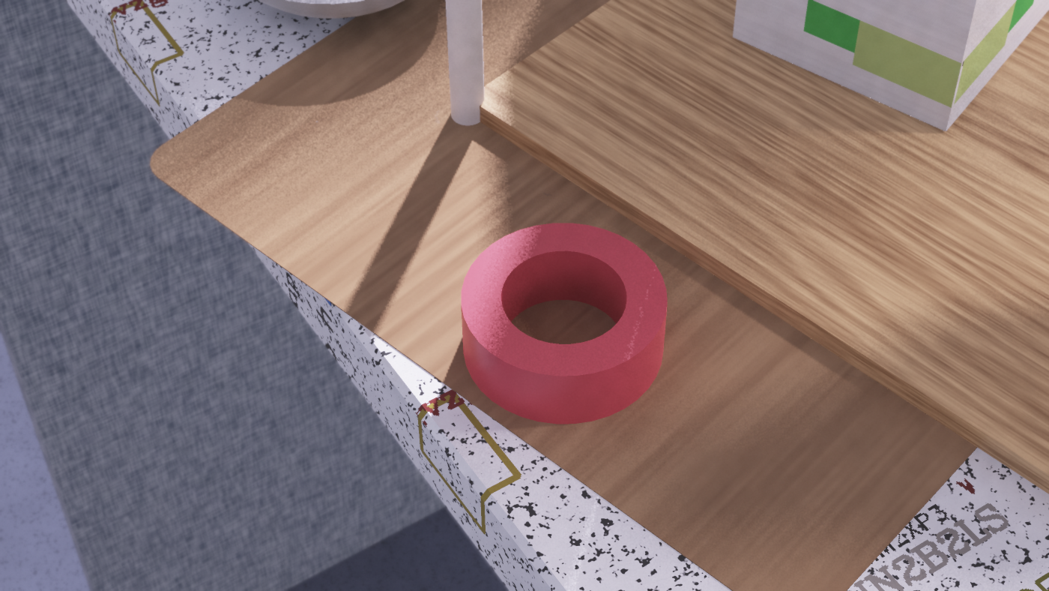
Query: What's the camera depth reading for the point at column 971, row 401? Use a full sentence.
Result: In this image, the depth of the point at column 971, row 401 is roughly 0.438 meters.
Query: In three-dimensional space, how far apart are the point at column 859, row 190 and the point at column 971, row 401? Use a full sentence.
Result: Taking depth into account, the point at column 859, row 190 and the point at column 971, row 401 are 0.077 meters apart.
Query: How much depth separates the point at column 125, row 435 from the point at column 7, row 526? Use a full sentence.
Result: The front-to-back separation from the point at column 125, row 435 back to the point at column 7, row 526 is 0.289 meters.
Query: What's the depth of the point at column 859, row 190 in this frame? Use a full sentence.
Result: Seen from the camera, the point at column 859, row 190 lies at a depth of 0.489 meters.
Query: What is the Euclidean distance between the point at column 601, row 384 and the point at column 883, row 230? Use a full sentence.
Result: The point at column 601, row 384 and the point at column 883, row 230 are 0.099 meters apart.
Query: please estimate depth for the point at column 883, row 230
Use a full sentence.
Result: The point at column 883, row 230 appears at a camera distance of 0.478 meters.
Query: The point at column 601, row 384 — depth? Use a full sentence.
Result: The camera is separated from the point at column 601, row 384 by 0.433 meters.
Query: I need the actual distance from the point at column 737, row 412 to the point at column 125, row 435, not the on-screen one. Use a full sentence.
Result: The actual distance between the point at column 737, row 412 and the point at column 125, row 435 is close to 0.873 meters.
